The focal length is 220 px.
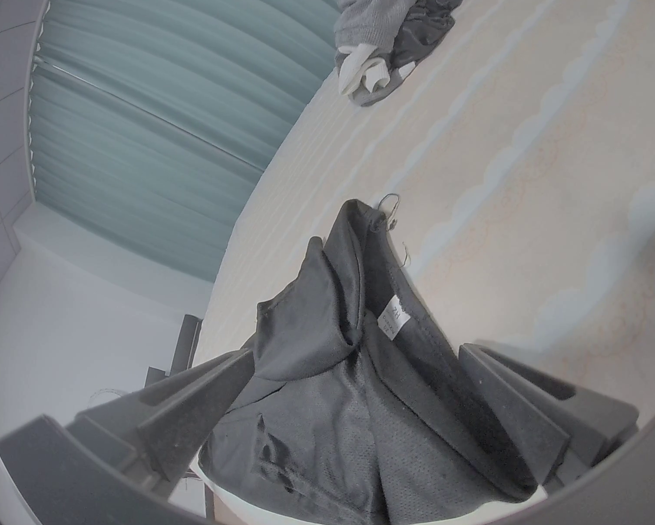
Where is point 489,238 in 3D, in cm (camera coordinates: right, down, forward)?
(8.1, -1.1, 9.6)

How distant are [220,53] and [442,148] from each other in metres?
1.633

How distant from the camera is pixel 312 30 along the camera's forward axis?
0.925 meters

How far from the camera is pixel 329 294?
6.32 inches

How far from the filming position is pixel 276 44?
0.976 meters

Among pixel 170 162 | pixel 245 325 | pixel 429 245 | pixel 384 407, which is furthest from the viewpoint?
pixel 170 162

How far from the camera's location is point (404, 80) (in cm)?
22.4

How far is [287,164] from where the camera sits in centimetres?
65.9

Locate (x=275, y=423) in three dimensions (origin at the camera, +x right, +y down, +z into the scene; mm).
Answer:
(-51, 148, 186)

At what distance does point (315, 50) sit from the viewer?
101.3 centimetres

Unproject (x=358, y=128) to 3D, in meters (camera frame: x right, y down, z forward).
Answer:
(0.042, -0.188, 0.285)

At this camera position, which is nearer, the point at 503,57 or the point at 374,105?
the point at 503,57

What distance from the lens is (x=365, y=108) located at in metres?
0.294

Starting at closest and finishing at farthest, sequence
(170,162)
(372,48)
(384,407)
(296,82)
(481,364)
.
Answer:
(481,364) → (384,407) → (372,48) → (296,82) → (170,162)

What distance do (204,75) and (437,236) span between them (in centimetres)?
172.5

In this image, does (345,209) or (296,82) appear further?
(296,82)

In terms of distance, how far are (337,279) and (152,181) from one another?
2135 mm

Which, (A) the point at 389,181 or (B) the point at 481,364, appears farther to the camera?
(A) the point at 389,181

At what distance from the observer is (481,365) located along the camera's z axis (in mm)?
69

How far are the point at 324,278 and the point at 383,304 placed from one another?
52 millimetres

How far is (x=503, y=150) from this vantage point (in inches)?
3.80

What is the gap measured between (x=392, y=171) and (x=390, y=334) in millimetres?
135

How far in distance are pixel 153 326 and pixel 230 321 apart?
90.07 inches
